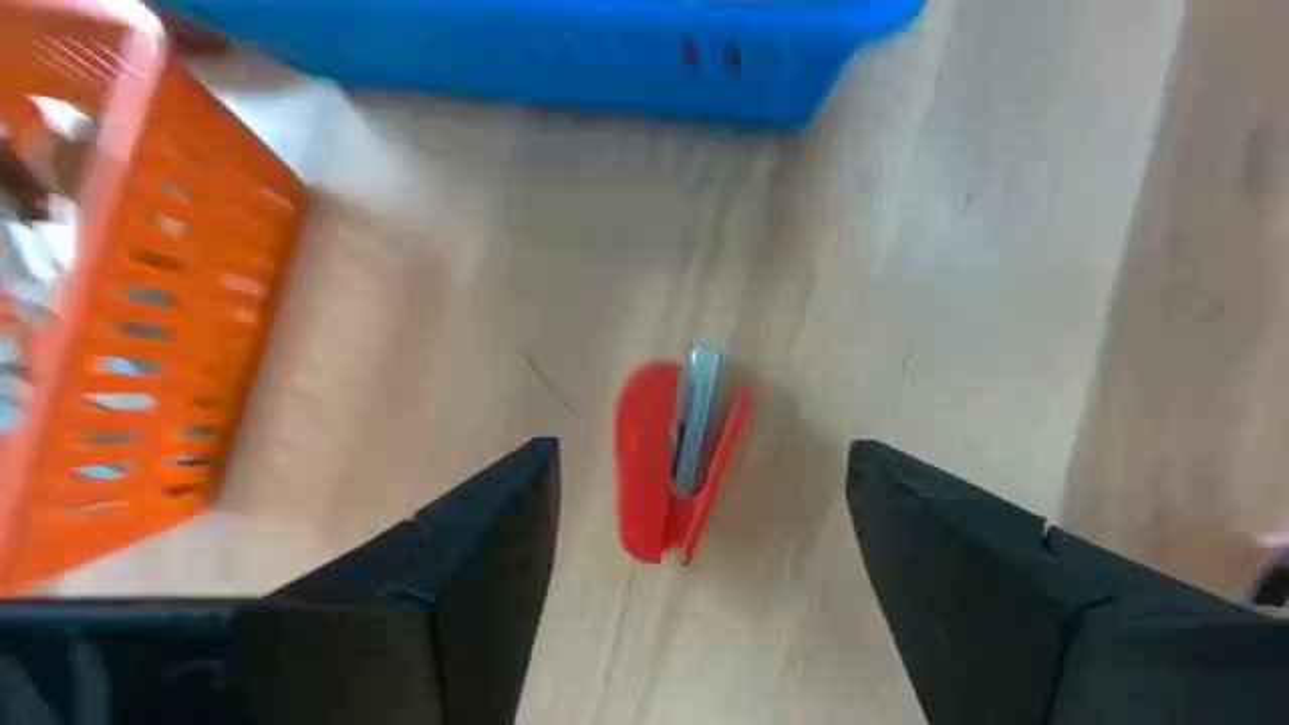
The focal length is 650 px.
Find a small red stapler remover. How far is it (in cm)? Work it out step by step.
Location: (677, 429)
Opposite edges: (627, 551), (706, 346)
Size in the image = sqrt((706 - 627)**2 + (551 - 346)**2) = 220 px
Real size ~ 4.7 cm
Depth = focal length * real size / size in the image = 650 * 4.7 / 220 = 13.9 cm
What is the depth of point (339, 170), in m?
0.166
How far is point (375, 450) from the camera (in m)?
0.156
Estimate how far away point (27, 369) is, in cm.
15.4
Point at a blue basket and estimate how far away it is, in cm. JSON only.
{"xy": [728, 61], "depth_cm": 10.6}
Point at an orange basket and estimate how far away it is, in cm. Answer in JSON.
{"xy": [146, 353], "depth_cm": 12.8}
